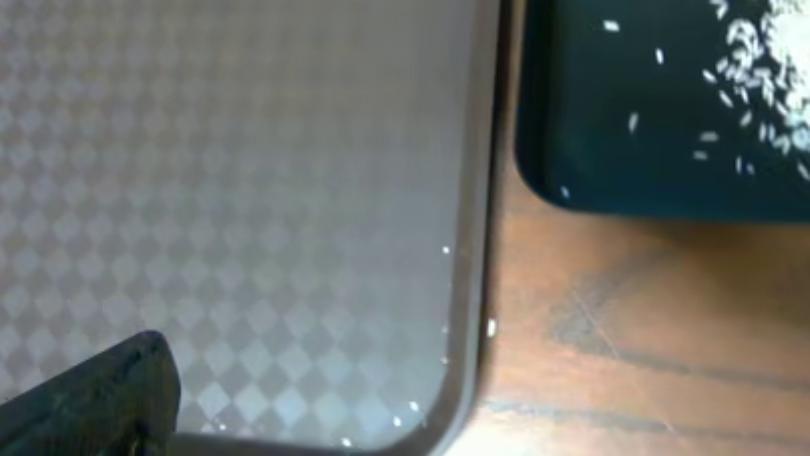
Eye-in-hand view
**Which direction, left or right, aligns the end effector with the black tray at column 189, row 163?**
For the black tray at column 189, row 163, it's left.

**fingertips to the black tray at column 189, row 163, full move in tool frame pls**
It's 0.142 meters left, 0.065 meters down and 0.207 meters forward in the gripper's frame.

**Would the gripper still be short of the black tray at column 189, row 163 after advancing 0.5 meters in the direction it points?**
no

